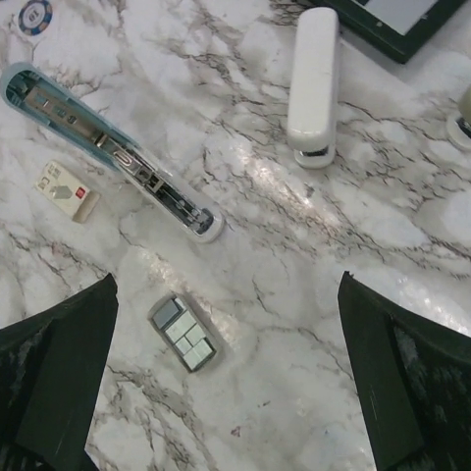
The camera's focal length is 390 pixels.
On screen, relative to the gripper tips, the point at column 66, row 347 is lower.
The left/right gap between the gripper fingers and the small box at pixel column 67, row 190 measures 14.3 cm left.
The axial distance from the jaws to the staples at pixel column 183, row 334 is 5.1 cm.
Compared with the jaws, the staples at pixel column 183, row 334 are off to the left.
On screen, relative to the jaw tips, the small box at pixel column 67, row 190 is higher.
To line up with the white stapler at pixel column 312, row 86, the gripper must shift right.
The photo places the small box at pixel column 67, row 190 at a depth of 32.7 cm.
